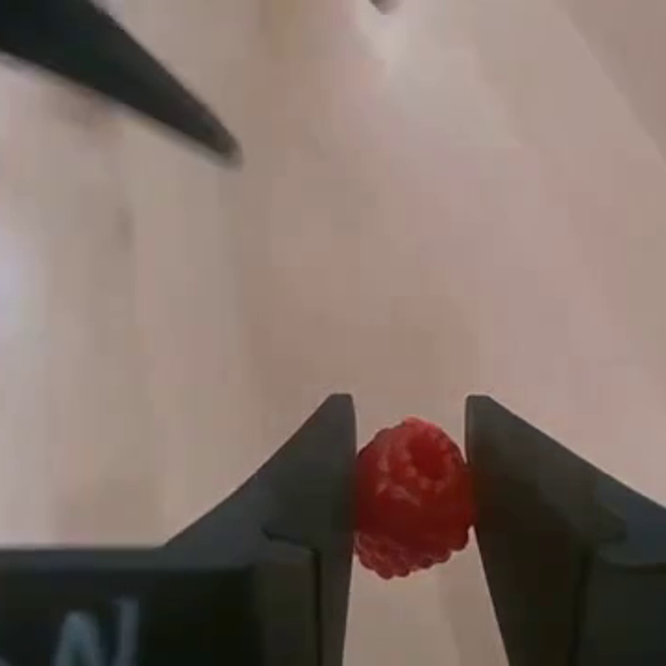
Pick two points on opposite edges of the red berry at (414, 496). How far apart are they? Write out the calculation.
Real span ≈ 2.4 cm
Edges: (414, 419), (414, 570)
Apparent span = 570 − 419 = 151 px
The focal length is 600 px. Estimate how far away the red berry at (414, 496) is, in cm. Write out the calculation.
Distance from the camera = focal length × real span / apparent span = 600 × 2.4 / 151 = 9.5 cm
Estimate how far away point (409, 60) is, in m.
0.304
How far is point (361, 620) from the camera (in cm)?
19.8
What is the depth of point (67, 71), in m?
0.144
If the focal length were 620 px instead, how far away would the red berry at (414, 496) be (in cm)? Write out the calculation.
Distance from the camera = focal length × real span / apparent span = 620 × 2.4 / 151 = 9.9 cm
